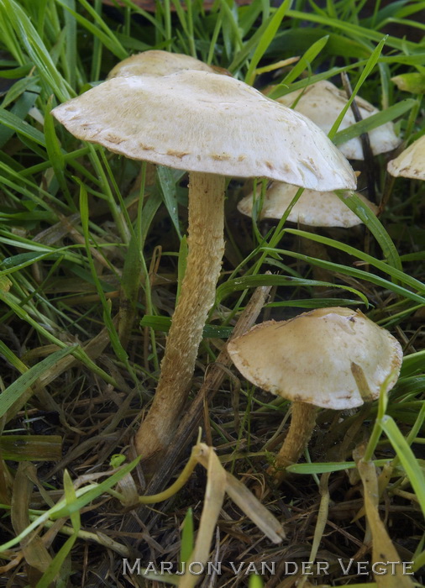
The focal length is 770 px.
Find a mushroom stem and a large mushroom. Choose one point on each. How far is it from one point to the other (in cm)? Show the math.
Mushroom stem: at (188, 312), depth ≈ 16.6 cm
Large mushroom: at (210, 154), depth ≈ 13.0 cm
Difference in the image plane ≈ 2.8 cm
Depth difference = 16.6 - 13.0 = 3.6 cm
Straight-line distance = √(difference in the image plane² + depth difference²) = √(2.8² + 3.6²) = 4.6 cm
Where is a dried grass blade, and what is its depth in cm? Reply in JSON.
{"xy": [380, 531], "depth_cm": 12.9}
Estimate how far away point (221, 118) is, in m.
0.135
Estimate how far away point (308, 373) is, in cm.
14.0
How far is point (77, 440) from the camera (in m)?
0.177
